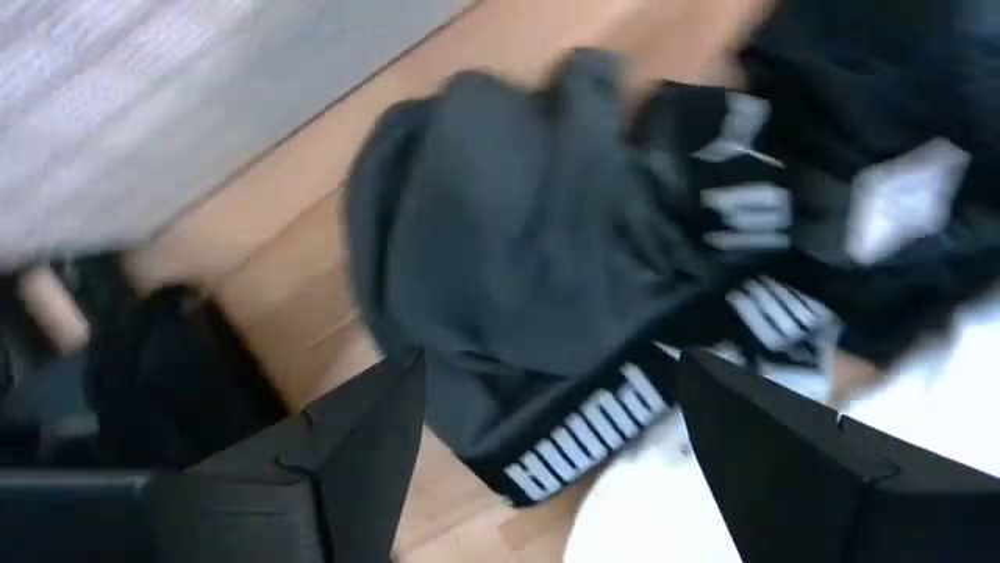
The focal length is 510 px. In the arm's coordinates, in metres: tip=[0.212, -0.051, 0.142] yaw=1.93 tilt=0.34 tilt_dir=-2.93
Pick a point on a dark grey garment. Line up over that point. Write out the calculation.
Dark grey garment: pixel (516, 235)
Where the gripper would land: (516, 328)
Gap right in the picture ~ -0.001 m
Gap up in the picture ~ 0.037 m
Picture right, in the arm's axes = (cos(yaw), sin(yaw)) = (cos(1.93), sin(1.93)) = (-0.352, 0.936)
Picture up, in the arm's axes = (-sin(yaw), cos(yaw)) = (-0.936, -0.352)
Move = gap right * picture right + gap up * picture up = -0.001 * (-0.352, 0.936) + 0.037 * (-0.936, -0.352) = (-0.034, -0.014) m
New position = tip + move = (0.212, -0.051) + (-0.034, -0.014) = (0.178, -0.065) m
Length of the move = sqrt((-0.034)**2 + (-0.014)**2) = 0.037 m
Already lined up (within 0.02 m)? 0.037 >= 0.02, so no
